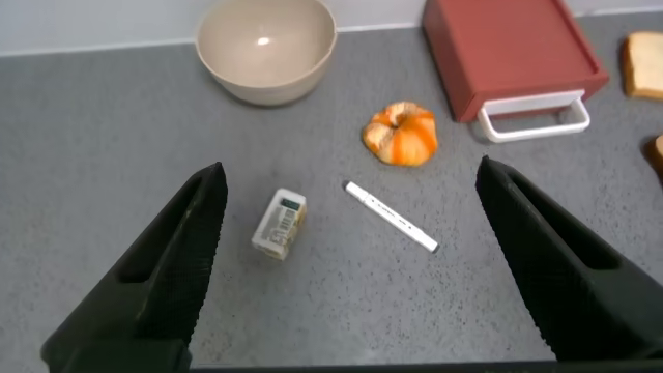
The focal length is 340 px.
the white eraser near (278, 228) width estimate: 0.05 meters
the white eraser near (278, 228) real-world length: 0.08 meters
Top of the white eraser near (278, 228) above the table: 0.04 meters
